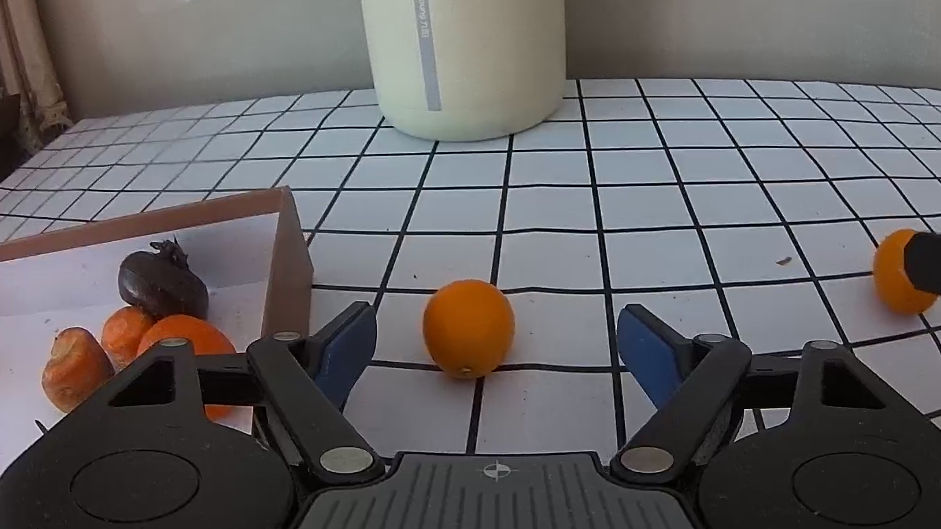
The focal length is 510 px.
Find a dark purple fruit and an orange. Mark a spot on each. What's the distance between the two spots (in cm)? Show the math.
Dark purple fruit: pixel (160, 283), depth: about 16.9 cm
Orange: pixel (469, 323), depth: about 16.2 cm
Gap across the image: about 12.4 cm
Depth gap = 16.9 - 16.2 = 0.7 cm
Distance = sqrt(gap across the image^2 + depth gap^2) = sqrt(12.4^2 + 0.7^2) = 12.4 cm
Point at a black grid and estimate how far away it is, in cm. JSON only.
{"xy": [652, 190], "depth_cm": 26.4}
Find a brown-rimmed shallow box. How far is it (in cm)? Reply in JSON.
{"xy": [251, 264], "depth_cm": 20.2}
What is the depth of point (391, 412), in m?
0.160
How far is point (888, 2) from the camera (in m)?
0.361
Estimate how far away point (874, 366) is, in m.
0.147
